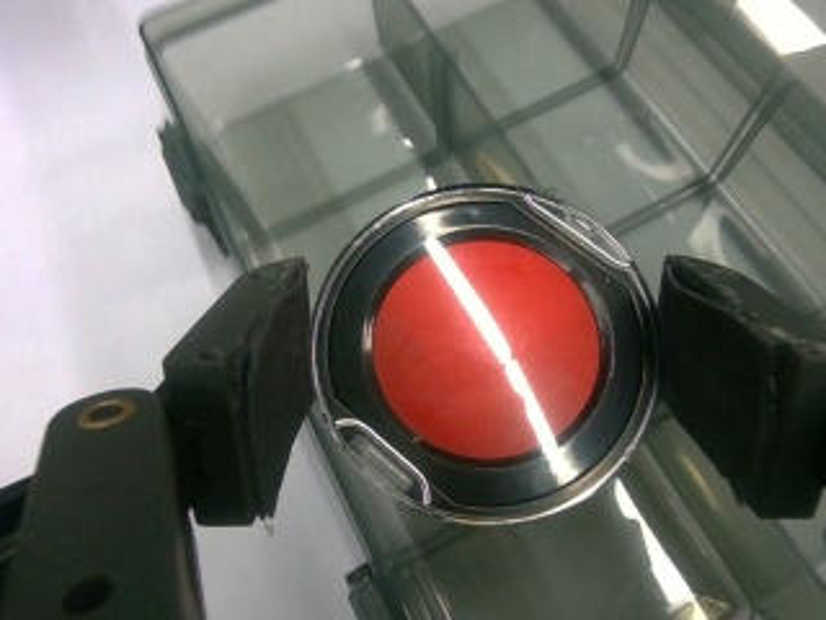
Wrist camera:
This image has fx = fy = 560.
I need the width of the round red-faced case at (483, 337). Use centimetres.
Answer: roughly 5.5 cm
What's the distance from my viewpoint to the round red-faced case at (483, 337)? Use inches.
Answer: roughly 3.5 in
